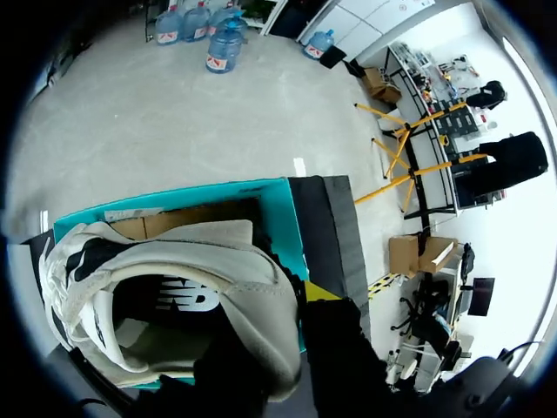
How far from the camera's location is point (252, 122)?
1.244 meters

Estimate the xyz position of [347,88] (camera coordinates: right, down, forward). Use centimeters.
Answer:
(71.1, -159.9, 184.5)

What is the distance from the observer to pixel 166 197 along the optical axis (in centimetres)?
20.0

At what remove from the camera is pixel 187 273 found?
0.067 metres

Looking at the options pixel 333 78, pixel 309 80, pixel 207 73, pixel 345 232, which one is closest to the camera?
pixel 345 232

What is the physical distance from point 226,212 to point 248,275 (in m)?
0.308

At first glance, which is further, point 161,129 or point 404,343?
point 404,343

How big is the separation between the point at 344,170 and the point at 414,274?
1.364 meters

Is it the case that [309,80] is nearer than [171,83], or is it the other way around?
[171,83]

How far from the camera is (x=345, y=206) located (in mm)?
519

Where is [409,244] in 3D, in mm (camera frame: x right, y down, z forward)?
(1194, 303, 1562)

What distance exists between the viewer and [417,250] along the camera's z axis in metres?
1.607

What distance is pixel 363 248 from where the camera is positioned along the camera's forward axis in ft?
5.239

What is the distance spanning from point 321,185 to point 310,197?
5.3cm

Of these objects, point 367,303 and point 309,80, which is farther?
point 309,80

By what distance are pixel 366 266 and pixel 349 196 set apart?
132.4cm

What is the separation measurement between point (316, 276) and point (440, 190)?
2.500 meters

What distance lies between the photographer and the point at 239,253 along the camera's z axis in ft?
0.276

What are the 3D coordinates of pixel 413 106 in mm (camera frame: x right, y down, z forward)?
(1824, -1608, 1924)

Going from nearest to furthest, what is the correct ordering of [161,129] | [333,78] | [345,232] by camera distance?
[345,232], [161,129], [333,78]

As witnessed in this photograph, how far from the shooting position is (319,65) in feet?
5.557

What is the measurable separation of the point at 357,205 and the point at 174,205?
1.572 metres

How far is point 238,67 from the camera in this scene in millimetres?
1222
